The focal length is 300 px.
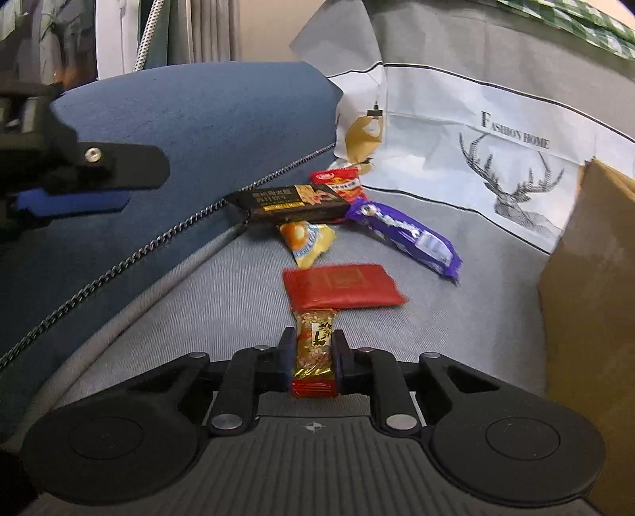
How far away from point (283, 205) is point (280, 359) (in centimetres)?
17.1

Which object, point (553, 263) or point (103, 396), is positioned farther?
point (553, 263)

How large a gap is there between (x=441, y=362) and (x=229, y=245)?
22.5 centimetres

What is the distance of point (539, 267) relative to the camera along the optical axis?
0.24m

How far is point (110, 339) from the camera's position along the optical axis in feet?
0.56

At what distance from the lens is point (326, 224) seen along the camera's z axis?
284mm

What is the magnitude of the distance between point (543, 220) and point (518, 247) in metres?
0.11

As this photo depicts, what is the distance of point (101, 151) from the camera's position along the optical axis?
0.07m

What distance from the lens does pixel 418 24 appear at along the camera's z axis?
35.2 cm

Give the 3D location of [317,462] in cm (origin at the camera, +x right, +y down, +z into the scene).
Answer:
(0.0, 3.6, 4.5)

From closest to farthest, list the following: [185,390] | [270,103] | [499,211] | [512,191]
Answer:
[185,390]
[270,103]
[499,211]
[512,191]

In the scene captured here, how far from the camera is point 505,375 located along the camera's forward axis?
6.15 inches

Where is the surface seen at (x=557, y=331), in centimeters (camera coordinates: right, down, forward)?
(17.7, 4.7, 15.9)

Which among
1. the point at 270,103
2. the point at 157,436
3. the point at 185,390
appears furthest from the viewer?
the point at 270,103

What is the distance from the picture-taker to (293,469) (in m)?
0.04

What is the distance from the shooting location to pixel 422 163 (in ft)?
1.43

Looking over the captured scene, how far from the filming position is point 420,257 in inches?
9.39

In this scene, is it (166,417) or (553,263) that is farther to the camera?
(553,263)

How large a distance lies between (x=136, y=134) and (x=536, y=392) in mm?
321

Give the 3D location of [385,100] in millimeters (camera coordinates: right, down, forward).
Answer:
(112, -265, 409)

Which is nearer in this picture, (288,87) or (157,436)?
(157,436)

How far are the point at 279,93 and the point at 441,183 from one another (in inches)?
9.98

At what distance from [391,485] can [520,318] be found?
8.50 inches
